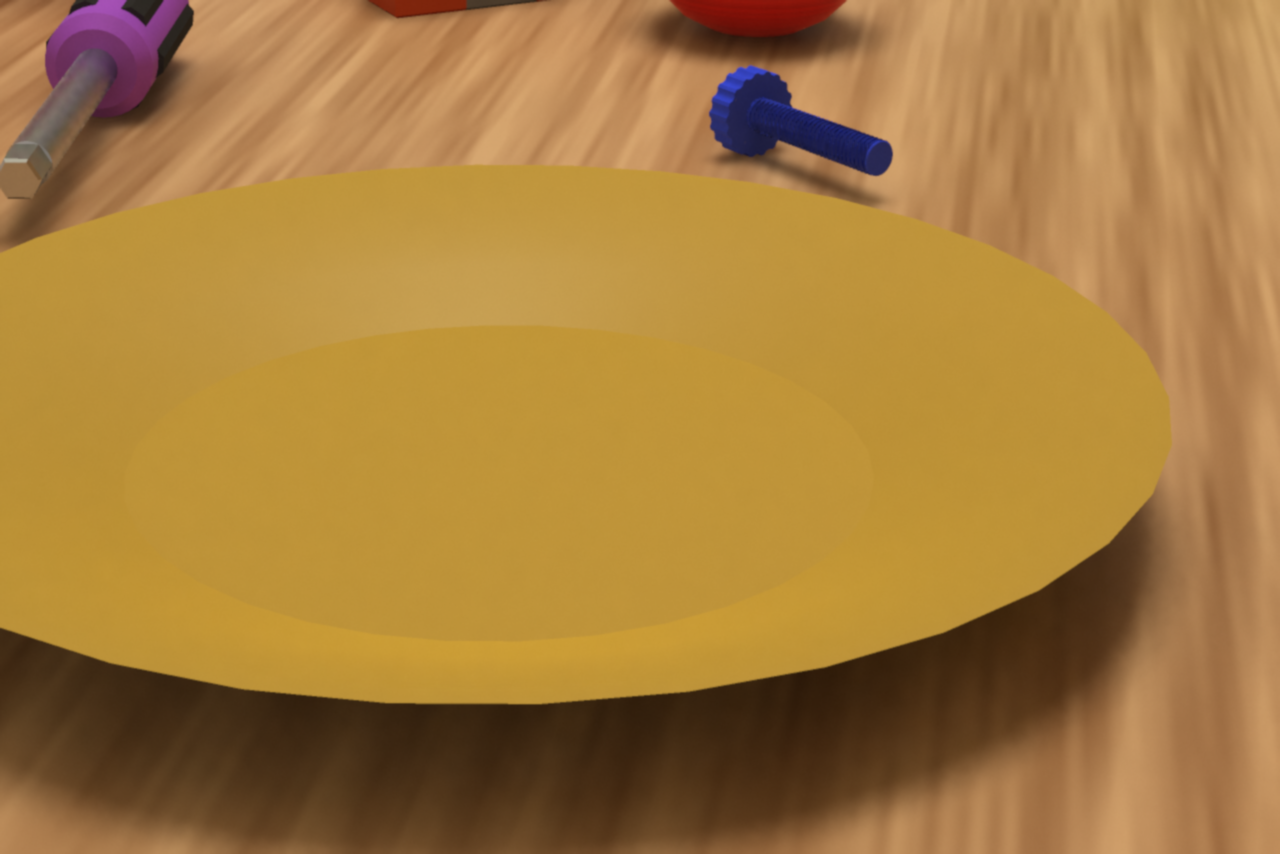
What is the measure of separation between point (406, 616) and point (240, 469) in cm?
5.7

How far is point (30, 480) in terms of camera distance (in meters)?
0.38

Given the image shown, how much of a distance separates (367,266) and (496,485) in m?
0.08

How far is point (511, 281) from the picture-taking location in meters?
0.46

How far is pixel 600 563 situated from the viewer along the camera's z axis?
1.206ft

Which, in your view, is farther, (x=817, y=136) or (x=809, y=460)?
(x=817, y=136)

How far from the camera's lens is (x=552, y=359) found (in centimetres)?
43.9

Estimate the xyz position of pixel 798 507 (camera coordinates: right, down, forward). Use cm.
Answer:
(2.4, 1.2, 38.6)

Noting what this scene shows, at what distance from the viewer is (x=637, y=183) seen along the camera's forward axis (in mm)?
480

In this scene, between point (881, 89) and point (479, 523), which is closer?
point (479, 523)

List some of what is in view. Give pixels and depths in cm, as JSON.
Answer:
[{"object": "bolt", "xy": [771, 119], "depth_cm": 54.6}]

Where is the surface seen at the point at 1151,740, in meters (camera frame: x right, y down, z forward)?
(0.067, 0.041, 0.332)

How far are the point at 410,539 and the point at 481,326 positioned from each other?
8.6 centimetres

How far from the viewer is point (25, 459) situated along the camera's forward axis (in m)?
0.39

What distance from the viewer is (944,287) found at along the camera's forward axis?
1.442 feet

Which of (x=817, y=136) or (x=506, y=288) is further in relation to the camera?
(x=817, y=136)

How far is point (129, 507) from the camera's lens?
1.256 ft

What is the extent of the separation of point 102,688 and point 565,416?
0.10m
